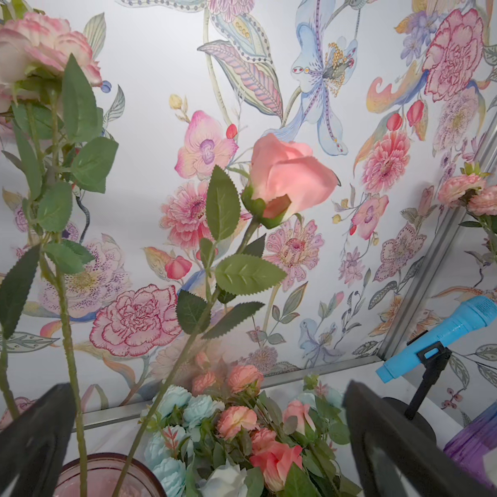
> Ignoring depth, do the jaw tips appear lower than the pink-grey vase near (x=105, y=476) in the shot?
No.
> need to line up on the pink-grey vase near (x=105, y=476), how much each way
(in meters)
Shift 0.075 metres to the left and 0.140 metres down.
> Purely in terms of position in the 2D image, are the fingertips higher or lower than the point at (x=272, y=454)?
The fingertips are higher in the 2D image.
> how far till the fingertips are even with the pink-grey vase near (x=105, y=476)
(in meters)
Something like 0.044 metres.
